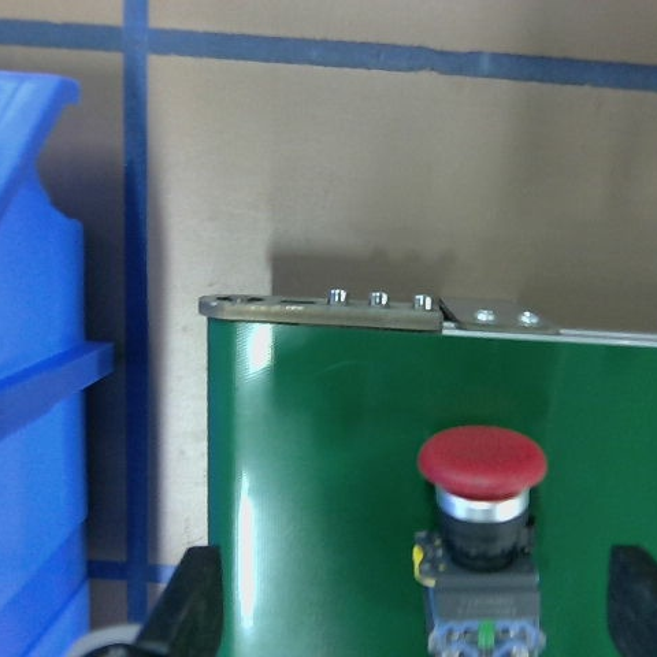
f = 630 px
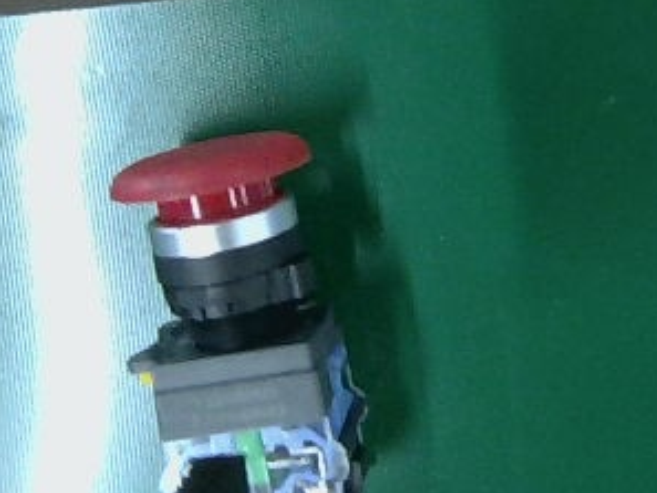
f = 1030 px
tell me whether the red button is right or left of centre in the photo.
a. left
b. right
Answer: a
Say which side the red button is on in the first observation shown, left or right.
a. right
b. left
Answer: a
